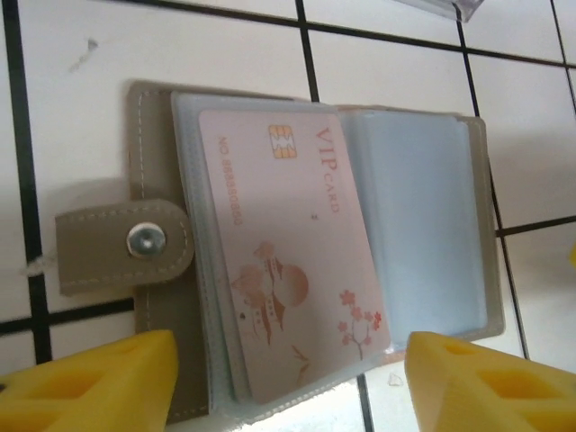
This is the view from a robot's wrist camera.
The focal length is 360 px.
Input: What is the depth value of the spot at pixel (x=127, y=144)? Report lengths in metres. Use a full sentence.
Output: The spot at pixel (x=127, y=144) lies at roughly 0.111 metres from the camera.
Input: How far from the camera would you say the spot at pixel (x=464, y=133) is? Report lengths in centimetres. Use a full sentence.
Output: Measured from the camera, the spot at pixel (x=464, y=133) is 17.9 centimetres away.
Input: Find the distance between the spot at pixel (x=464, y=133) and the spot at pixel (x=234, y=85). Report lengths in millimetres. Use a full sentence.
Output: The estimated distance from the spot at pixel (x=234, y=85) to the spot at pixel (x=464, y=133) is 120 millimetres.
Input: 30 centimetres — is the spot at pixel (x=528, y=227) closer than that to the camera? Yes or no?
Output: Yes
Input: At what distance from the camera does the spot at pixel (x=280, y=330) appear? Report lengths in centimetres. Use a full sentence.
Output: Relative to the camera, the spot at pixel (x=280, y=330) sits at a depth of 10.8 centimetres.
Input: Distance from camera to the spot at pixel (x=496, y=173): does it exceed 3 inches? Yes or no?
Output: Yes
